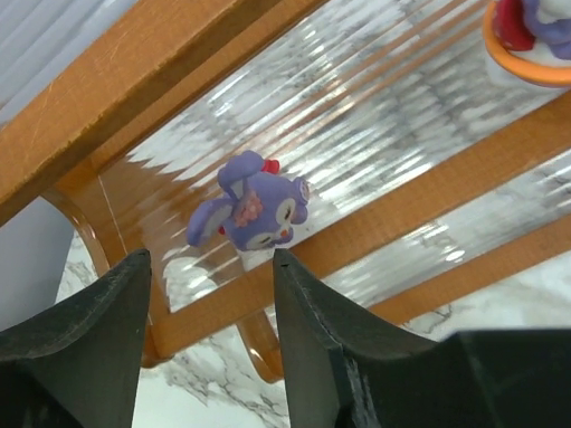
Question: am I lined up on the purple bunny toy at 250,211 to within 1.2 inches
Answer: Yep.

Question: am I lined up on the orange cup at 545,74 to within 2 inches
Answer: Nope.

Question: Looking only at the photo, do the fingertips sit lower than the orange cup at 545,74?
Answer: Yep.

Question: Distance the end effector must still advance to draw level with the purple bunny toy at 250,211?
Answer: 2.8 centimeters.

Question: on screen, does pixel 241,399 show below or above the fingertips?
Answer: Below.

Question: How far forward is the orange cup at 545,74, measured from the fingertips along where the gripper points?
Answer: 4.3 centimeters.

